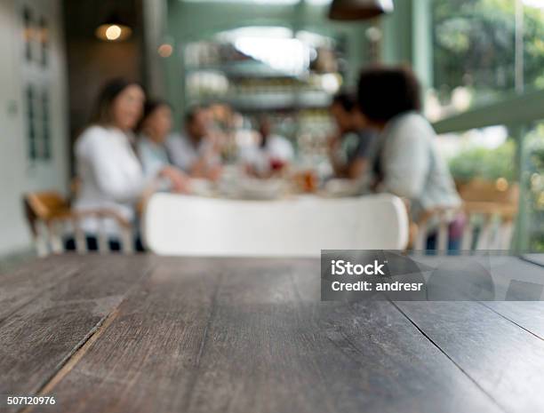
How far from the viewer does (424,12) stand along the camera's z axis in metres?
6.02

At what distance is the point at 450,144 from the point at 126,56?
4.51m

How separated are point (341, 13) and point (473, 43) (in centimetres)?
106

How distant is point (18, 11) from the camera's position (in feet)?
20.5

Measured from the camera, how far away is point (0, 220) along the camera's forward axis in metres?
5.81

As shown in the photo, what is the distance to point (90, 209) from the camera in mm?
2977

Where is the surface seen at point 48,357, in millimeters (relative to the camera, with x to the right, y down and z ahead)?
(-221, 149, 599)

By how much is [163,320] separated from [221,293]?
0.19m

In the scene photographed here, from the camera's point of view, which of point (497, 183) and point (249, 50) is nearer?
point (497, 183)

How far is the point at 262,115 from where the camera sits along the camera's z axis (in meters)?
9.17

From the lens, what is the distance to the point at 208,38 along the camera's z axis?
29.2 feet

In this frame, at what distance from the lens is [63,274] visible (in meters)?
1.11

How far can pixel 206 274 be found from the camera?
112 cm

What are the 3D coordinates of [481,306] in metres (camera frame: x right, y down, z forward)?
(0.28, 0.13, 0.80)

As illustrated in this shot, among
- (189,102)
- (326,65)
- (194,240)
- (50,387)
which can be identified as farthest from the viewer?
(189,102)

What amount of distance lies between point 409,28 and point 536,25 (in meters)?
3.31

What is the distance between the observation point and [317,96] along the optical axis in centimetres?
923

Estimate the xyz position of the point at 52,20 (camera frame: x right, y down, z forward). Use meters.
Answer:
(-2.68, -2.26, 7.36)

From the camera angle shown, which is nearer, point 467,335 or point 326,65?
point 467,335

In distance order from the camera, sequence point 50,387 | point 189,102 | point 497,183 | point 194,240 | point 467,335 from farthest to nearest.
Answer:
point 189,102 > point 497,183 > point 194,240 > point 467,335 > point 50,387

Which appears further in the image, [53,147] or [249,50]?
[249,50]

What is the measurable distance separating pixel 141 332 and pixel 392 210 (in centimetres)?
99

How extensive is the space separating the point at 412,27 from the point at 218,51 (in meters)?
3.68
